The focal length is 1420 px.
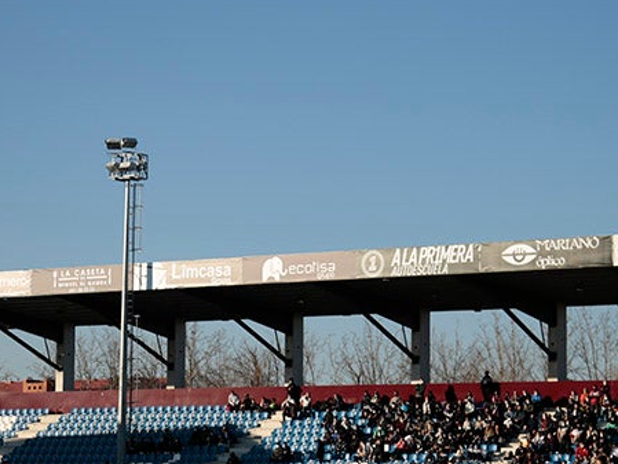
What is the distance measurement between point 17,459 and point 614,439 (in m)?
24.9

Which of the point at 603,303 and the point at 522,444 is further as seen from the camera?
the point at 603,303

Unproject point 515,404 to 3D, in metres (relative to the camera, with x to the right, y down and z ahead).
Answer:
(7.71, 6.42, 52.66)

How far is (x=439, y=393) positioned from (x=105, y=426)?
46.9ft

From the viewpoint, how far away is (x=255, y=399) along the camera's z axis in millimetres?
61114

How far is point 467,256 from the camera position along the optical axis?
51.8m

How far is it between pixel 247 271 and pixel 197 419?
7463 mm

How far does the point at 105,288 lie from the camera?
192 feet

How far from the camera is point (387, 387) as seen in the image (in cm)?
5801

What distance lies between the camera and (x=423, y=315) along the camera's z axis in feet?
196

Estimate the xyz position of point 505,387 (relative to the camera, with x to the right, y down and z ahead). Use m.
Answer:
(7.81, 6.17, 56.01)

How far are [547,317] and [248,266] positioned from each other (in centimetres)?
1242

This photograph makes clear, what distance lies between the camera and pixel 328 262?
5440 cm

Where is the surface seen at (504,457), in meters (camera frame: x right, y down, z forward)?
(6.86, 7.92, 49.45)

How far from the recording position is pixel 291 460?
175 ft

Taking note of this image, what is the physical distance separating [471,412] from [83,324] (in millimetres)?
22453

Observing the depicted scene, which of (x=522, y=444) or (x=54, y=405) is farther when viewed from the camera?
(x=54, y=405)

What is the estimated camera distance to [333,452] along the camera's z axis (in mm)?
53014

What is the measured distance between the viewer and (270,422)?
5773cm

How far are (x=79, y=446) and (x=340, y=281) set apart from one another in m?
13.1
